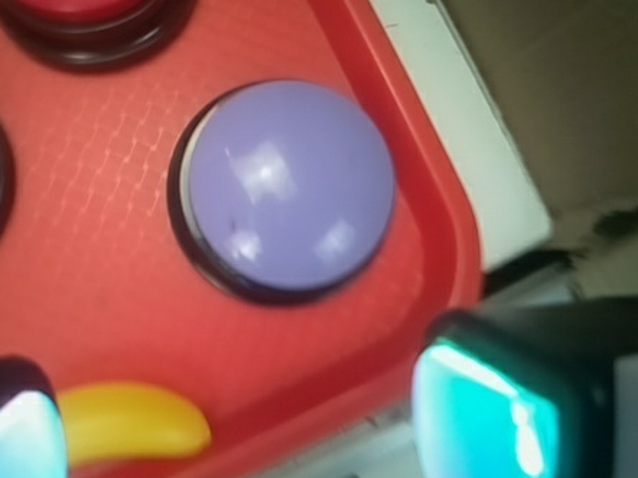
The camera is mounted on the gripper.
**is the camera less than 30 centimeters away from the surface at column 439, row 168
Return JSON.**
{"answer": true}

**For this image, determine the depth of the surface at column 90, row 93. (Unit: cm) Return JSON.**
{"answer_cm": 17.8}

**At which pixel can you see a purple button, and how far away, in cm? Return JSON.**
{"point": [286, 188], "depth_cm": 15.5}

